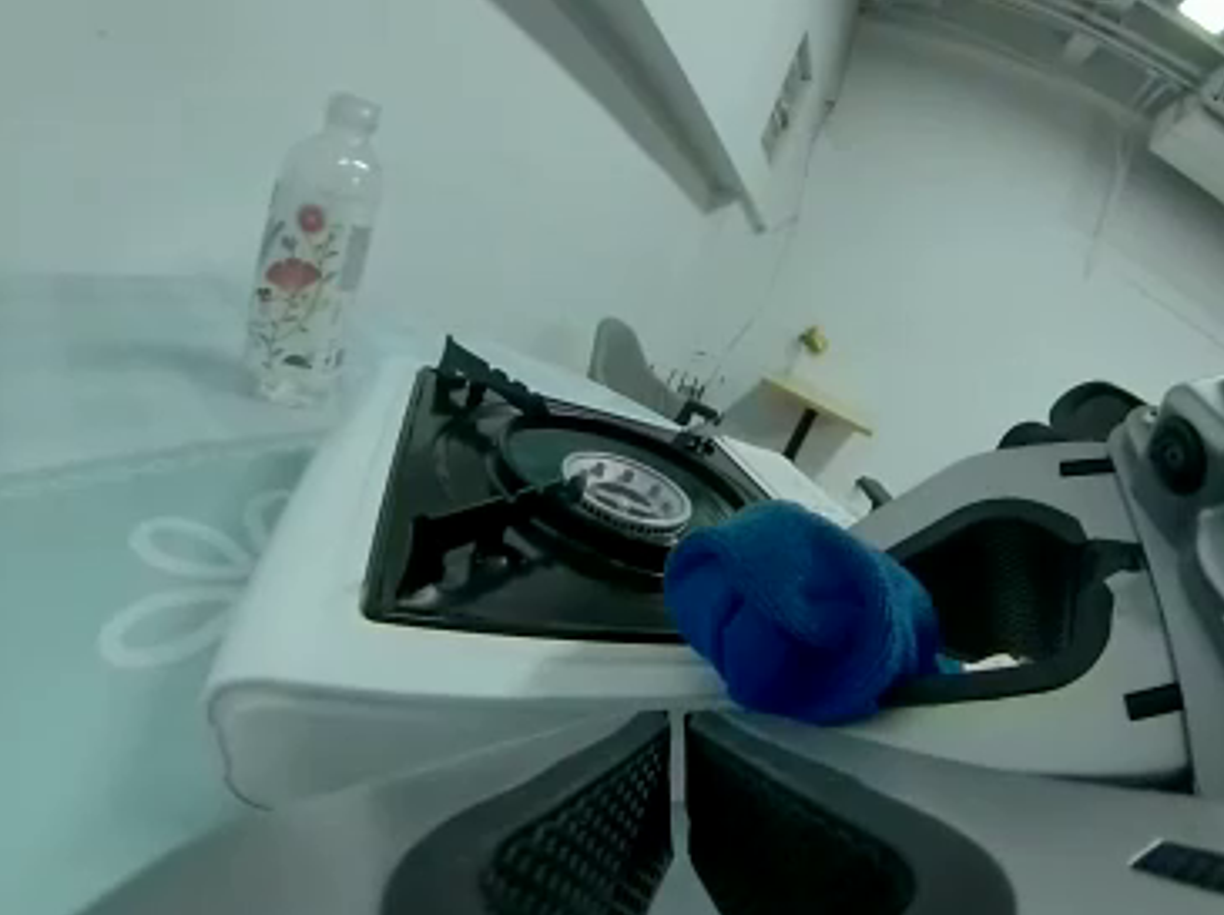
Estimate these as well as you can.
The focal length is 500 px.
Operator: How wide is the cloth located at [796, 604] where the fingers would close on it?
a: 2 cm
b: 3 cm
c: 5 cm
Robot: c
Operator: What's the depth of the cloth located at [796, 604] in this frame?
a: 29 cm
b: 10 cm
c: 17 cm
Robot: b
